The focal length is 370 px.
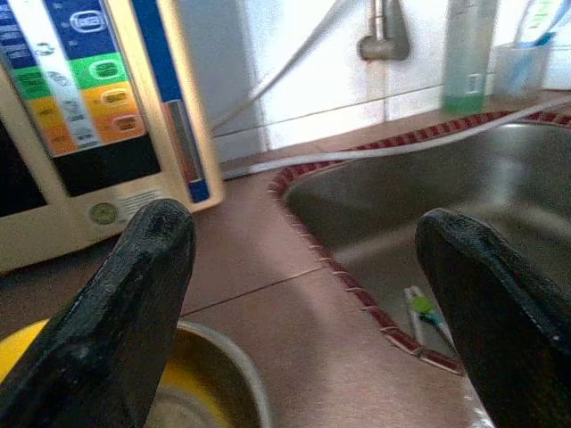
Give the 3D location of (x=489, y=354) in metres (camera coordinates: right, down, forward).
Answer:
(0.041, 0.028, 0.072)

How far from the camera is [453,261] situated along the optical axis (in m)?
0.08

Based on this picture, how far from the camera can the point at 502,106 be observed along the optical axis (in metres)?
0.54

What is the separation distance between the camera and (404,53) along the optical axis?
0.44 meters

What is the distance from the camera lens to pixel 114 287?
2.47 inches

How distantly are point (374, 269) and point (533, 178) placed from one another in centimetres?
27.8

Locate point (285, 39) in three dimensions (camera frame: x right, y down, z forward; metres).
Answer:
(-0.002, -0.219, 0.444)

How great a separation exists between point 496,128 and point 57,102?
20.78 inches

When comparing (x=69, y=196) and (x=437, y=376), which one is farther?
(x=69, y=196)

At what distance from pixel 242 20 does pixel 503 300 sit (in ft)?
1.44

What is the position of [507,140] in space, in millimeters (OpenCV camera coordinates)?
(318, -108, 511)

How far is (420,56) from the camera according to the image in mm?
528

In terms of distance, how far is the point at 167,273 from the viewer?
75mm

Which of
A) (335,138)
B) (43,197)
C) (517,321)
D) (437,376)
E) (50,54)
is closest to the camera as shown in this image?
(517,321)

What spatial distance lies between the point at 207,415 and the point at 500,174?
1.744 ft

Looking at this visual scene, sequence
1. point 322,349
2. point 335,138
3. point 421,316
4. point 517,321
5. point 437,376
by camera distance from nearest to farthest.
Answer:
1. point 517,321
2. point 437,376
3. point 322,349
4. point 421,316
5. point 335,138

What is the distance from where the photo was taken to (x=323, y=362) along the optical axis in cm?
19.2

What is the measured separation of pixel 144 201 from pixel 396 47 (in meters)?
0.34

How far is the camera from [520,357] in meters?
0.06

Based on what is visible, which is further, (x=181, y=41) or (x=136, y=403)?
(x=181, y=41)

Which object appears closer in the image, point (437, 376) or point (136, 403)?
point (136, 403)

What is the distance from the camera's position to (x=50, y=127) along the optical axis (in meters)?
0.24

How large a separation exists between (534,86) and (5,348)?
0.68 metres
